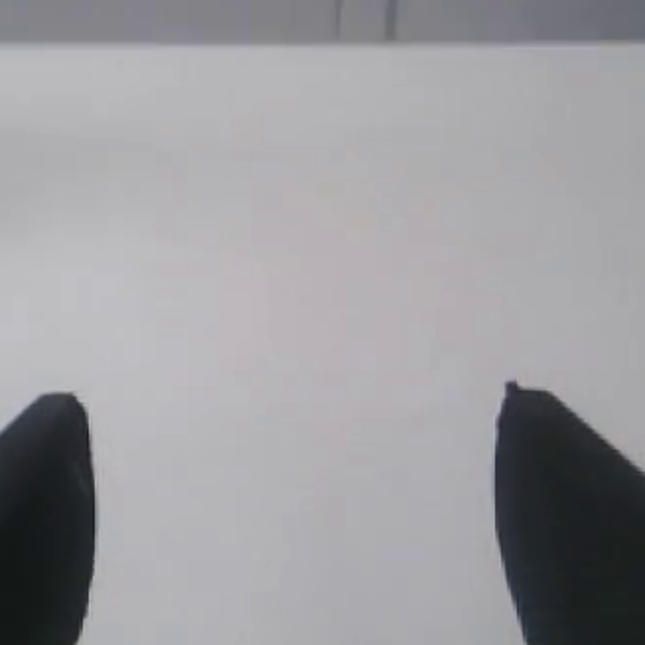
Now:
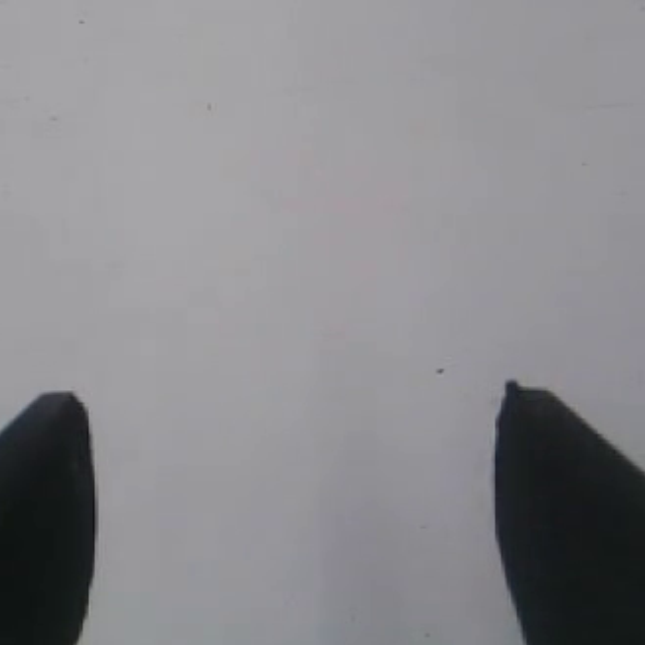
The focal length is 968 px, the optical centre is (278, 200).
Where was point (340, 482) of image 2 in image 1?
out of view
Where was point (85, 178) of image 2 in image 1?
out of view
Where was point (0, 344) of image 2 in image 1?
out of view
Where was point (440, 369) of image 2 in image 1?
out of view
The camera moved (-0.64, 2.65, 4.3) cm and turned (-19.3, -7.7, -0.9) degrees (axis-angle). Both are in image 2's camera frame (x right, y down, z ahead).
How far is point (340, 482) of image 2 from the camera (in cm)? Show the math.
Match in image 1: out of view, so can't triangulate
Depth by eye ≈ 24.4 cm
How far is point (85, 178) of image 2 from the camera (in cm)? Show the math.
Match in image 1: out of view, so can't triangulate
Depth by eye ≈ 30.3 cm
